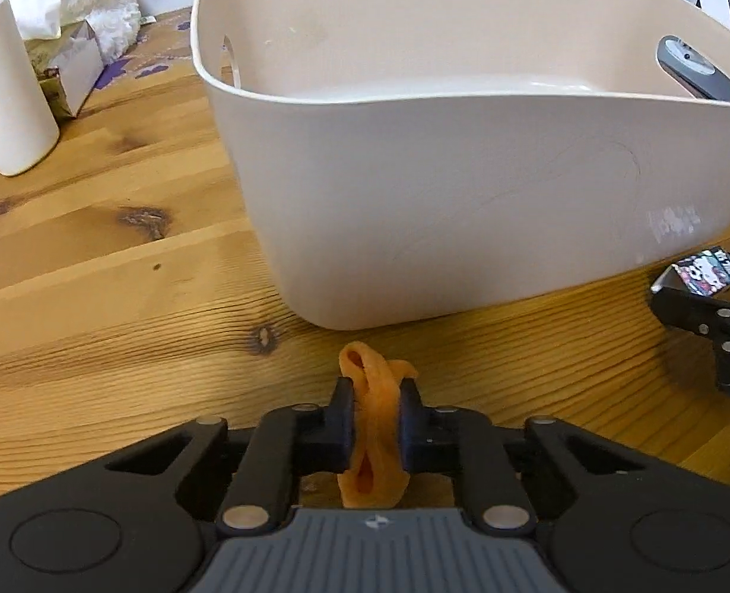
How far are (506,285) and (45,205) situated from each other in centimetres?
28.9

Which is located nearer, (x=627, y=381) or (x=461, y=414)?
(x=461, y=414)

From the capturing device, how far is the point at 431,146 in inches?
3.81

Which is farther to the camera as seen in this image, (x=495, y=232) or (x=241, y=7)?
(x=241, y=7)

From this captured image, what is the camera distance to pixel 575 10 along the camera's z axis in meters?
0.25

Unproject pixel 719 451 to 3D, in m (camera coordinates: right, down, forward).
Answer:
(0.165, 0.075, 0.149)

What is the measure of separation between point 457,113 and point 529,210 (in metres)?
0.05

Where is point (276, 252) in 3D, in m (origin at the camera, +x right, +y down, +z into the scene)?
(-0.029, -0.014, 0.142)

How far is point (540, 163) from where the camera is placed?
0.352ft

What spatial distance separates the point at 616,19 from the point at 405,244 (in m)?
0.29

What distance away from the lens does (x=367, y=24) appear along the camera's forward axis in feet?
0.80

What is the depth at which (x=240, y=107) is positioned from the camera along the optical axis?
8.9cm

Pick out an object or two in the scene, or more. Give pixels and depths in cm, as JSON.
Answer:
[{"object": "beige bin", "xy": [436, 178], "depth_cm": 10.7}, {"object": "wooden tabletop", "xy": [79, 262], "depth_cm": 21.2}]

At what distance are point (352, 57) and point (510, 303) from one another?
0.19 m

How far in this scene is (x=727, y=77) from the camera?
18.2cm

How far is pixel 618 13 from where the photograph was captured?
0.24 metres

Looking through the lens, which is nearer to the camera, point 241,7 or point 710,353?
point 710,353

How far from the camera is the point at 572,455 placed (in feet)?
0.24
